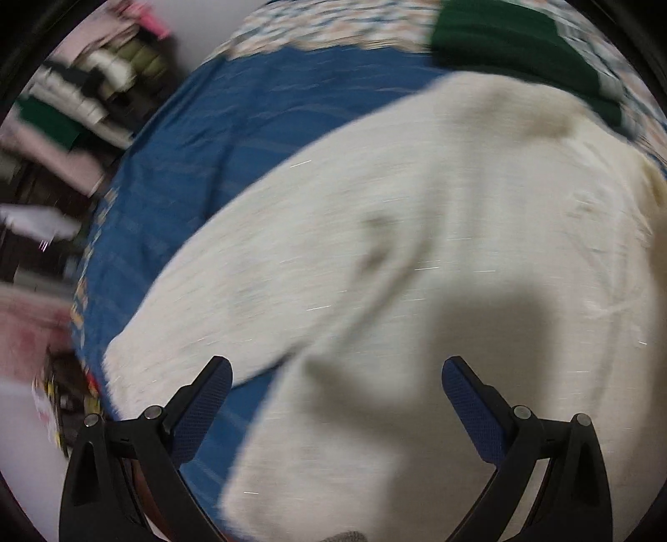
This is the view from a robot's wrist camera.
Estimate how far from the lens the blue striped bedspread located at (234, 138) is. Tell me briefly. Approximately 0.296 m.
Give the range difference of the spot at (151, 238) relative to the spot at (361, 356). Answer in a sentence. The spot at (151, 238) is farther by 0.112 m.
Compute the depth of the fluffy cream sweater located at (438, 267) in camera coordinates. Tell me briefly. Roughly 0.177 m from the viewpoint.
Which is closer: the spot at (259, 347), the spot at (236, 149)? Answer in a sentence. The spot at (259, 347) is closer.
Taking the spot at (297, 499) as the reference, how far behind it is the spot at (124, 249) in depth? Tell me briefly. Roughly 0.145 m farther from the camera.
Give me the direct distance from the blue striped bedspread located at (234, 138) to the fluffy cream sweater located at (438, 267). Tell me briefly. About 0.316 m, straight-line.
depth of the spot at (173, 337)
Tell me briefly. Somewhere near 0.221 m.
If I drew a straight line from the spot at (297, 499) to the spot at (361, 356), how long would it be? Tell me briefly. Roughly 0.140 m.
